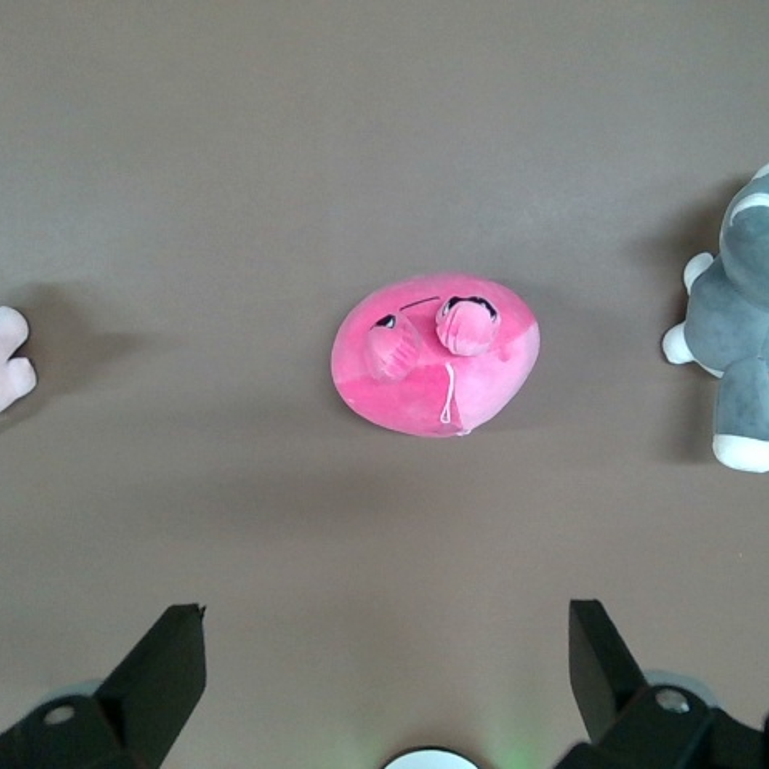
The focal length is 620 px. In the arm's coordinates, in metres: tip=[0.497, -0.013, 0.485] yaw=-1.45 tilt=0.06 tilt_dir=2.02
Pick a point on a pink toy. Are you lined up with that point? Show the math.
Pink toy: pixel (436, 351)
Where the gripper would land: (436, 400)
Offset right in the picture: about 0.002 m
Offset up in the picture: about 0.042 m
Picture right, in the arm's axes = (cos(yaw), sin(yaw)) = (cos(-1.45), sin(-1.45)) = (0.121, -0.993)
Picture up, in the arm's axes = (-sin(yaw), cos(yaw)) = (0.993, 0.121)
Move = offset right * picture right + offset up * picture up = 0.002 * (0.121, -0.993) + 0.042 * (0.993, 0.121) = (0.042, 0.003) m
Goal = tip + move = (0.497, -0.013) + (0.042, 0.003) = (0.539, -0.010) m
Distance to move = sqrt(0.042^2 + 0.003^2) = 0.042 m
Lined up (within 0.02 m)? 0.042 >= 0.02, so no
